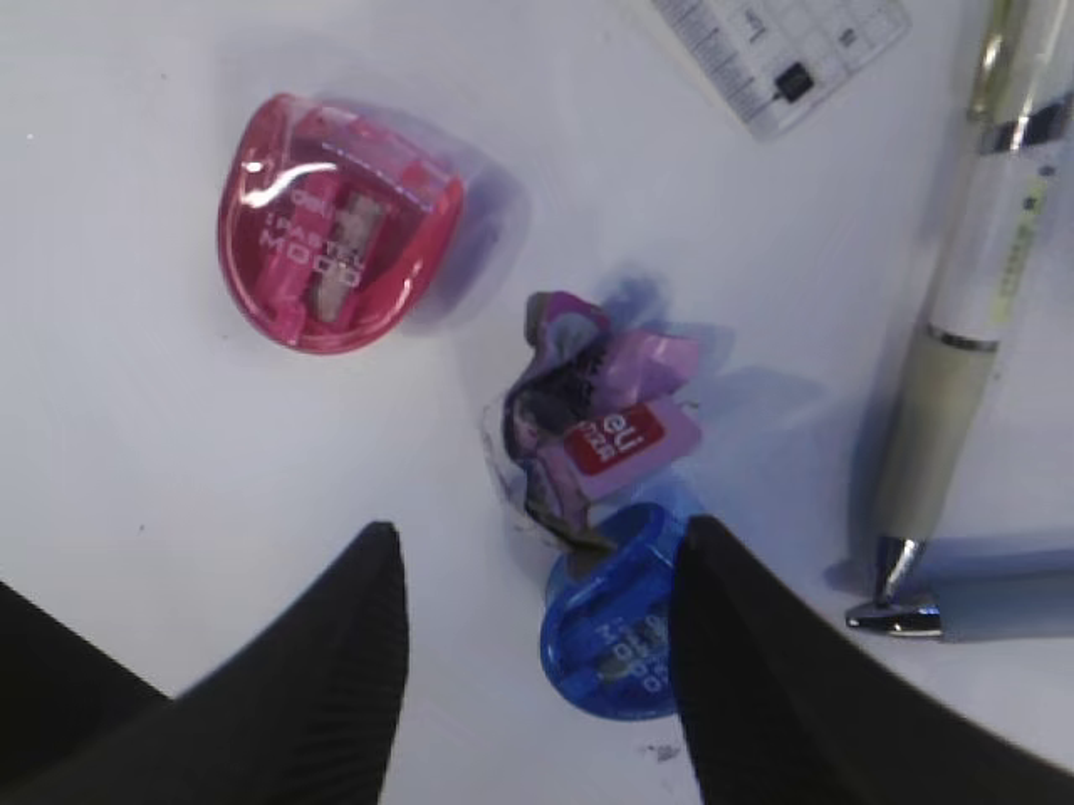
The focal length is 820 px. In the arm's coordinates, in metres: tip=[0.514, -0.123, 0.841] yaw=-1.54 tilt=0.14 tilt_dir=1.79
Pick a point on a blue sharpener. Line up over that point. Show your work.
Blue sharpener: pixel (618, 618)
Going straight down, the gripper lands at: (540, 501)
Offset right in the image ≈ 0.013 m
Offset up in the image ≈ -0.034 m
Image right, in the arm's axes = (cos(yaw), sin(yaw)) = (cos(-1.54), sin(-1.54)) = (0.031, -1.000)
Image up, in the arm's axes = (-sin(yaw), cos(yaw)) = (1.000, 0.031)
Move = offset right × image right + offset up × image up = 0.013 × (0.031, -1.000) + (-0.034) × (1.000, 0.031) = (-0.034, -0.014) m
New position = tip + move = (0.514, -0.123) + (-0.034, -0.014) = (0.480, -0.137) m
Length of the move = √((-0.034)² + (-0.014)²) = 0.037 m
Lined up before moving (within 0.02 m)? 0.037 ≥ 0.02, so no
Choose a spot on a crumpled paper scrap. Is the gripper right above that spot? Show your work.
Crumpled paper scrap: pixel (579, 430)
Going straight down, the gripper lands at: (540, 501)
Offset right in the image ≈ 0.005 m
Offset up in the image ≈ 0.008 m
Image right, in the arm's axes = (cos(yaw), sin(yaw)) = (cos(-1.54), sin(-1.54)) = (0.031, -1.000)
Image up, in the arm's axes = (-sin(yaw), cos(yaw)) = (1.000, 0.031)
Move = offset right × image right + offset up × image up = 0.005 × (0.031, -1.000) + 0.008 × (1.000, 0.031) = (0.008, -0.005) m
New position = tip + move = (0.514, -0.123) + (0.008, -0.005) = (0.522, -0.128) m
Length of the move = √(0.008² + (-0.005)²) = 0.009 m
Lined up (within 0.02 m)? 0.009 < 0.02, so yes
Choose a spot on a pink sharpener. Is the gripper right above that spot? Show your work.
Pink sharpener: pixel (336, 227)
Going straight down, the gripper lands at: (540, 501)
Offset right in the image ≈ -0.037 m
Offset up in the image ≈ 0.036 m
Image right, in the arm's axes = (cos(yaw), sin(yaw)) = (cos(-1.54), sin(-1.54)) = (0.031, -1.000)
Image up, in the arm's axes = (-sin(yaw), cos(yaw)) = (1.000, 0.031)
Move = offset right × image right + offset up × image up = -0.037 × (0.031, -1.000) + 0.036 × (1.000, 0.031) = (0.035, 0.038) m
New position = tip + move = (0.514, -0.123) + (0.035, 0.038) = (0.549, -0.085) m
Length of the move = √(0.035² + 0.038²) = 0.052 m
Lined up (within 0.02 m)? 0.052 ≥ 0.02, so no
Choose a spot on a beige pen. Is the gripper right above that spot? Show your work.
Beige pen: pixel (982, 301)
Going straight down, the gripper lands at: (540, 501)
Offset right in the image ≈ 0.071 m
Offset up in the image ≈ 0.026 m
Image right, in the arm's axes = (cos(yaw), sin(yaw)) = (cos(-1.54), sin(-1.54)) = (0.031, -1.000)
Image up, in the arm's axes = (-sin(yaw), cos(yaw)) = (1.000, 0.031)
Move = offset right × image right + offset up × image up = 0.071 × (0.031, -1.000) + 0.026 × (1.000, 0.031) = (0.028, -0.070) m
New position = tip + move = (0.514, -0.123) + (0.028, -0.070) = (0.542, -0.193) m
Length of the move = √(0.028² + (-0.070)²) = 0.075 m
Lined up (within 0.02 m)? 0.075 ≥ 0.02, so no
